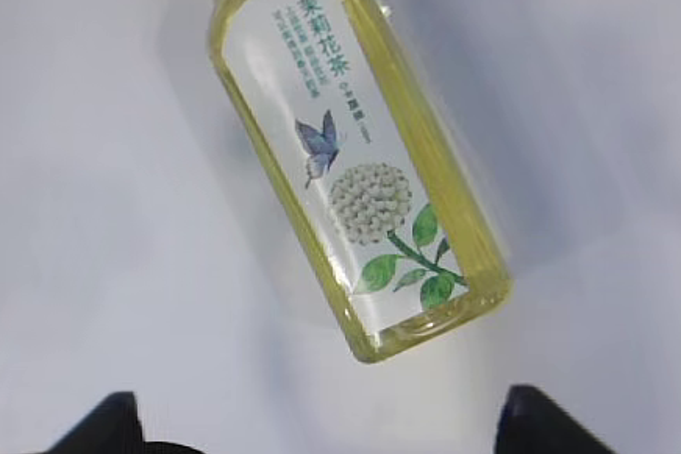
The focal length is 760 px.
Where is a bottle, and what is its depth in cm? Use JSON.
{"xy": [352, 163], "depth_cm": 24.4}
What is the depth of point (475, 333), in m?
0.302
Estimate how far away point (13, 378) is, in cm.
33.8
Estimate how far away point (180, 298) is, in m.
0.323
